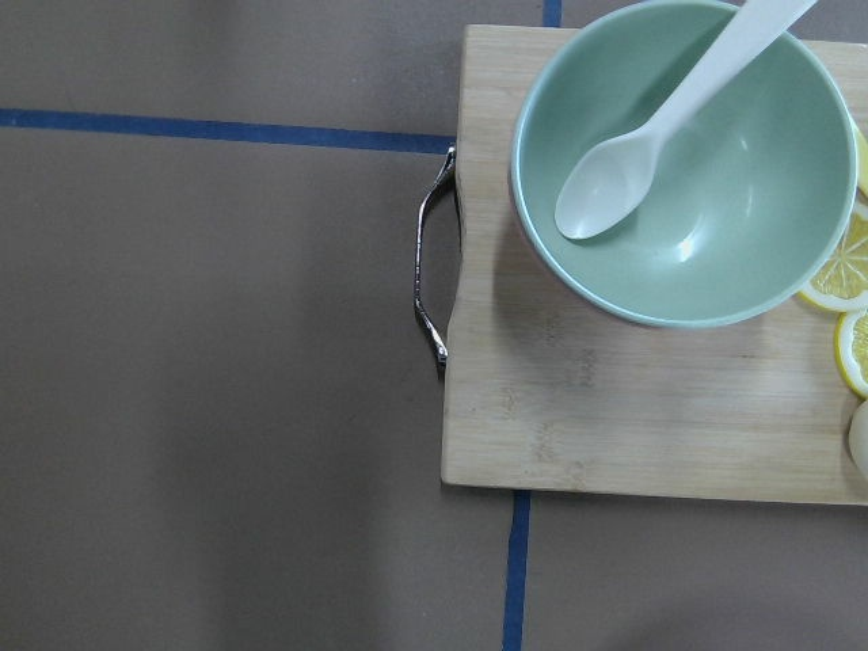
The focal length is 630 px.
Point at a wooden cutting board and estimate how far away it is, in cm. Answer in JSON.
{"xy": [571, 396], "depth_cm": 32.1}
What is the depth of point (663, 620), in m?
0.327
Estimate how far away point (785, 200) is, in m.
0.274
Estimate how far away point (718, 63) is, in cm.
25.7
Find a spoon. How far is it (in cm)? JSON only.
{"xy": [606, 183], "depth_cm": 29.2}
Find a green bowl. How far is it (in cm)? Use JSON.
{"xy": [742, 216], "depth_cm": 28.9}
